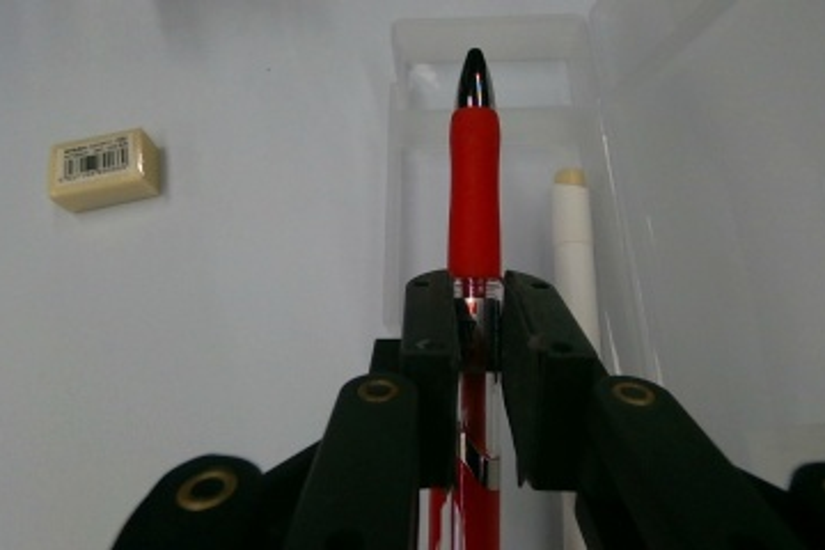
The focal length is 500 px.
Depth-wise, of the red pen and the white stick, the nearer is the red pen.
The cream eraser @ 104,166 is approximately 25mm in width.
The Euclidean distance from the cream eraser @ 104,166 to the red pen @ 470,503 measures 168mm.
